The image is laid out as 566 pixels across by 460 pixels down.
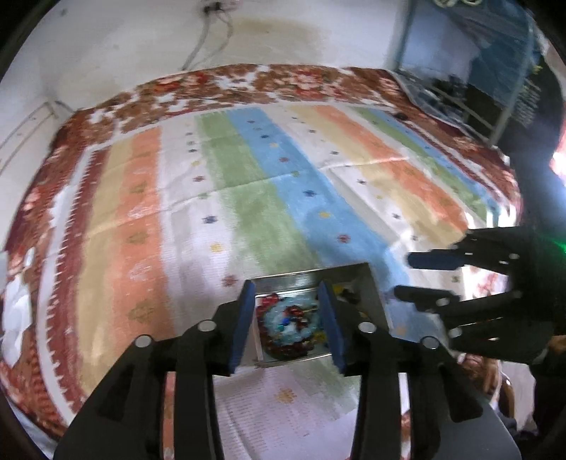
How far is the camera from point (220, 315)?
89mm

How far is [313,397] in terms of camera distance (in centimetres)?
17.8

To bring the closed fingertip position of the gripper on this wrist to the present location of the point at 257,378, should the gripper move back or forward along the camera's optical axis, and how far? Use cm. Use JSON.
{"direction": "forward", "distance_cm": 7.4}

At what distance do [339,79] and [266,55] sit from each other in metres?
0.411

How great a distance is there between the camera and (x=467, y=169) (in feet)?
1.997

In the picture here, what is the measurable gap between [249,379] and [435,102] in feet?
5.129

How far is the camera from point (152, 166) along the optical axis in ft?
1.392

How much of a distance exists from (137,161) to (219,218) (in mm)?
323

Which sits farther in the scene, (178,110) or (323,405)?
(178,110)

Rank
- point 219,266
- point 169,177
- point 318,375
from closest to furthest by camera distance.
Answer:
point 318,375 < point 219,266 < point 169,177

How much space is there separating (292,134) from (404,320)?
51.8 cm

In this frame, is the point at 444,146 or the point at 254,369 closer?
the point at 254,369

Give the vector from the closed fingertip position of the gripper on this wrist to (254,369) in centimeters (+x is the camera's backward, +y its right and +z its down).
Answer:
(-8.7, -3.8, 12.6)

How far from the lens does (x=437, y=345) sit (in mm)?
63

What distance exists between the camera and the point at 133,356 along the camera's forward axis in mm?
55

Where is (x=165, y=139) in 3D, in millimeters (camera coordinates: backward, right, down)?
(-503, -341, -263)

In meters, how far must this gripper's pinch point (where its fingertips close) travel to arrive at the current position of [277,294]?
0.136

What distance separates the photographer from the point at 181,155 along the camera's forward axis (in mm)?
458

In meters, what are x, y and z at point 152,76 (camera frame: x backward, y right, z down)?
(-0.712, -0.668, -0.784)

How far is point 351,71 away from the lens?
37.70 inches

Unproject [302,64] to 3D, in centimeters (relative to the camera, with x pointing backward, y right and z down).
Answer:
(-92.3, 8.8, -91.9)

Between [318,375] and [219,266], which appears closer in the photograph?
[318,375]

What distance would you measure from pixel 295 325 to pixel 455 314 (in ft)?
0.600

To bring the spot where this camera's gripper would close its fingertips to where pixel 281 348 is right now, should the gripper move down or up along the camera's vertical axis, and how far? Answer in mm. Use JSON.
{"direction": "down", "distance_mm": 102}

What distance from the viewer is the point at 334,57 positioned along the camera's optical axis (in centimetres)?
95.4

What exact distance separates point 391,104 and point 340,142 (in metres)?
0.725

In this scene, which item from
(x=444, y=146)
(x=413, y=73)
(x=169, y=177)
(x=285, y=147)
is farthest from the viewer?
(x=413, y=73)
